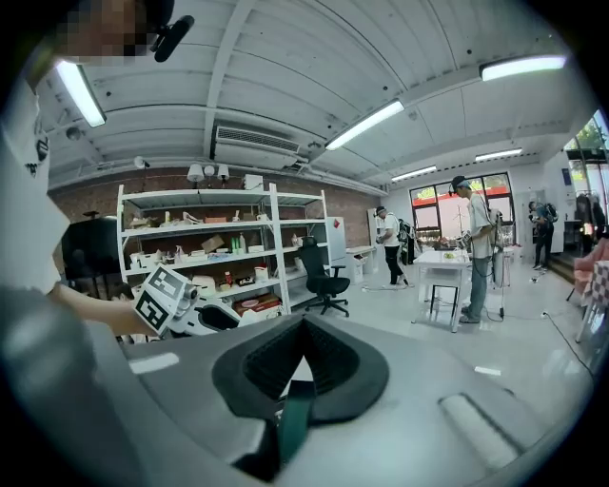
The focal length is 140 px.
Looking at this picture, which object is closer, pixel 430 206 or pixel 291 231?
pixel 291 231

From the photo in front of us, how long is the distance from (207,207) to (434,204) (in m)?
6.078

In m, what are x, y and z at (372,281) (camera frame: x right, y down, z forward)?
(1.557, 0.882, 3.103)

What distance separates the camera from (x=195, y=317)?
197 millimetres

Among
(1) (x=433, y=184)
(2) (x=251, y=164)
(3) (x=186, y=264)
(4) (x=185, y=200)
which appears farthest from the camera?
(1) (x=433, y=184)

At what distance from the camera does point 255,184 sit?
1.845m

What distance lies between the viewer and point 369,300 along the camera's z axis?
7.276ft

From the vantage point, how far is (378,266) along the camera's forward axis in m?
3.961

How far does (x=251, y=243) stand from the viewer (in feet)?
7.814

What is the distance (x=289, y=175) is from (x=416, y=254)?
444.6 centimetres

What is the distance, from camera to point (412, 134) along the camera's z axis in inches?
73.27

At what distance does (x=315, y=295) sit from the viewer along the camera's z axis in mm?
2374

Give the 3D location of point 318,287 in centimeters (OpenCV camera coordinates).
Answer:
(16.8, 58.3, 182.3)

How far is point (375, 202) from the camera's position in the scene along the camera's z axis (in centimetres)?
485.6

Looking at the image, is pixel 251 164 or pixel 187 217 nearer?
pixel 187 217

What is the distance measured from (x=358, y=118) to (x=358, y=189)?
247.2cm

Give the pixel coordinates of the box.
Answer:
[292,422]

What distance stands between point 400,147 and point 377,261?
2933mm
